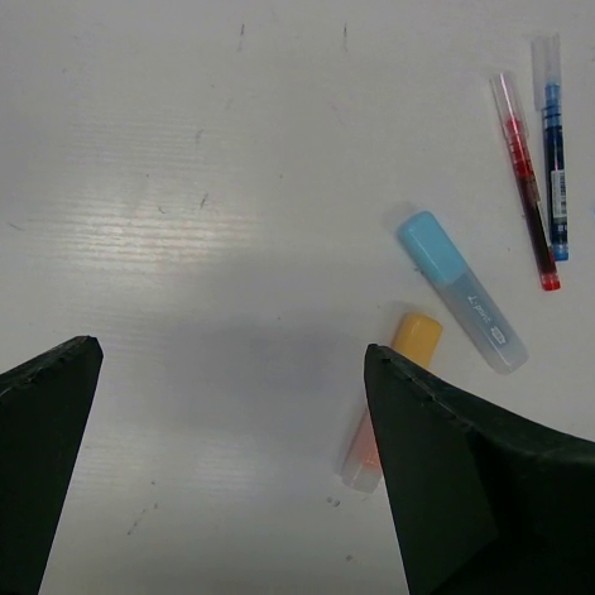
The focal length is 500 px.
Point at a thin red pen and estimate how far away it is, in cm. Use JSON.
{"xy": [508, 105], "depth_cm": 31.1}
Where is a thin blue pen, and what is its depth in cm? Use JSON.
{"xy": [545, 46], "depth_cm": 31.1}
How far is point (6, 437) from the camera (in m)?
0.095
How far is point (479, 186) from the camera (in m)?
0.315
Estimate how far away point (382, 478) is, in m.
0.325
